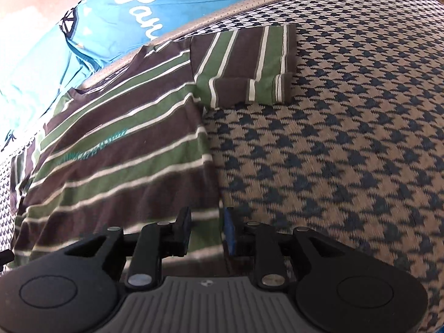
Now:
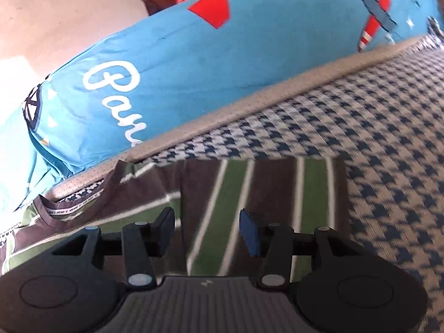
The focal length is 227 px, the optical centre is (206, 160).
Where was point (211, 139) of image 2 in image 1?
[210, 27]
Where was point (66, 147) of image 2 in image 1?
[98, 47]
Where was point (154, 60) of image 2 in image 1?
out of view
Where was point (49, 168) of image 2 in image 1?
[81, 66]
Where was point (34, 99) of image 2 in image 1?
[71, 16]
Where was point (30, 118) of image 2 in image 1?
[67, 31]
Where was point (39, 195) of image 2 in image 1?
[72, 88]
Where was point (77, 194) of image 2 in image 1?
[107, 78]
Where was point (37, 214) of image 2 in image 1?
[71, 98]
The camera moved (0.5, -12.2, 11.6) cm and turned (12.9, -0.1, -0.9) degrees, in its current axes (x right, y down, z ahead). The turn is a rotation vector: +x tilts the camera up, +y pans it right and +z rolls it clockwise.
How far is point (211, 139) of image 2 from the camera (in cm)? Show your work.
Match in image 1: (210, 27)
Lens distortion: too large to triangulate
Depth by eye ≈ 27.4 cm
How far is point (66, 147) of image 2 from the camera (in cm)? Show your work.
Match in image 1: (98, 47)
Lens distortion: too large to triangulate
Depth by eye ≈ 31.2 cm
